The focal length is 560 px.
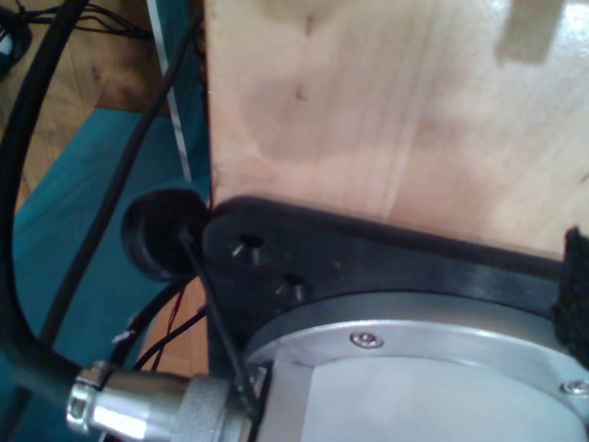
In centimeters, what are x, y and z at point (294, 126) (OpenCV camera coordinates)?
(0.1, -2.1, 12.0)

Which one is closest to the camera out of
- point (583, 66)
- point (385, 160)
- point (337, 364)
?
point (583, 66)

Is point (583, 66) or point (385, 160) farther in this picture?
point (385, 160)

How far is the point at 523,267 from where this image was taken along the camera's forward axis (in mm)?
132

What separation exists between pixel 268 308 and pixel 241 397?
0.03m

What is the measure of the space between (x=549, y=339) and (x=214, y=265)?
0.284 feet

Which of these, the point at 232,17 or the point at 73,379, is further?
the point at 73,379

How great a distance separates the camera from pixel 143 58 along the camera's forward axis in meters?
1.22

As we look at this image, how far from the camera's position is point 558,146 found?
0.363 feet

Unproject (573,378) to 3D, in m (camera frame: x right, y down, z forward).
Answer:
(0.070, 0.038, 0.140)

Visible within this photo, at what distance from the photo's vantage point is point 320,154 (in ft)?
0.41

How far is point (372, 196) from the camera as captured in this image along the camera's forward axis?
0.13 m

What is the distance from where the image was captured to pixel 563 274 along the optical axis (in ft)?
0.42

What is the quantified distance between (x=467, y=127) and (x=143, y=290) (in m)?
1.03

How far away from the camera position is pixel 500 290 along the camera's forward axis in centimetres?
13.6

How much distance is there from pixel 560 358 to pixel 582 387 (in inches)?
0.57

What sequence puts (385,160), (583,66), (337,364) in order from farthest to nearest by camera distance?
(337,364) > (385,160) > (583,66)

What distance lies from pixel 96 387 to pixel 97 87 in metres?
1.27

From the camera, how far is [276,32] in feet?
0.34

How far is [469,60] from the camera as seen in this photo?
101 millimetres

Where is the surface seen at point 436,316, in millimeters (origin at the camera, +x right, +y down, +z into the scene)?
(35, 22, 137)

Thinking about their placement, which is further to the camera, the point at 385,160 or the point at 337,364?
the point at 337,364

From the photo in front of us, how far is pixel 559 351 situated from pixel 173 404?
0.333ft
